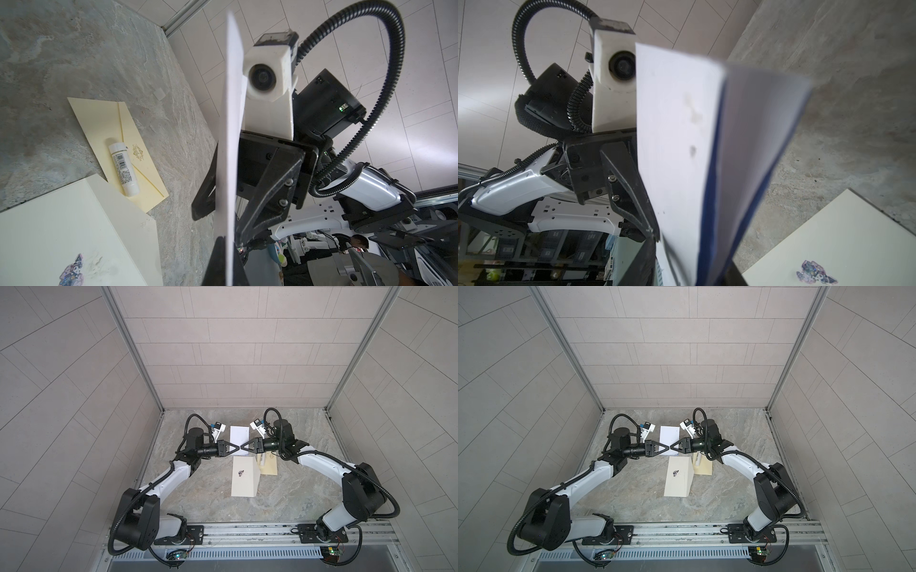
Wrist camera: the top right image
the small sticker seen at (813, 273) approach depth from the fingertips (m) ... 0.054
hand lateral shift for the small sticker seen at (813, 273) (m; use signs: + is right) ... 0.173
